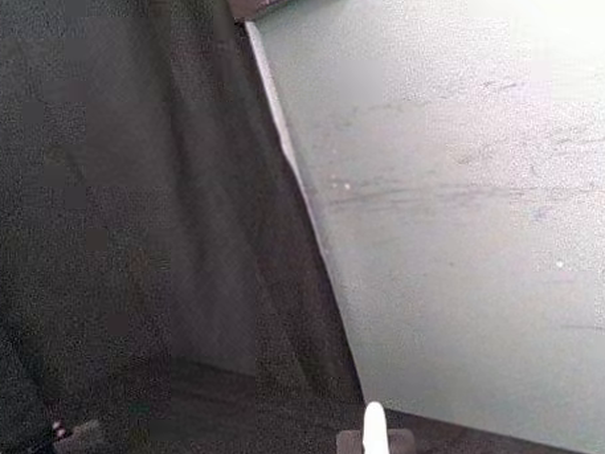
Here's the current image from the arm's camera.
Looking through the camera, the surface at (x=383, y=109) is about 76.5 centimetres away.
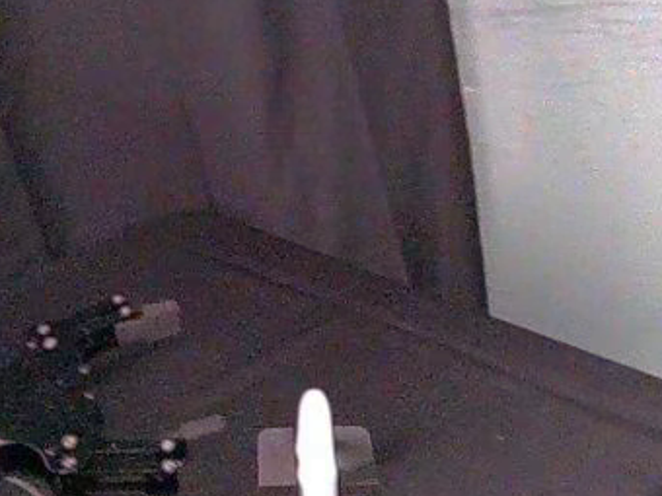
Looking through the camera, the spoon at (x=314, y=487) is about 14.4 centimetres away.
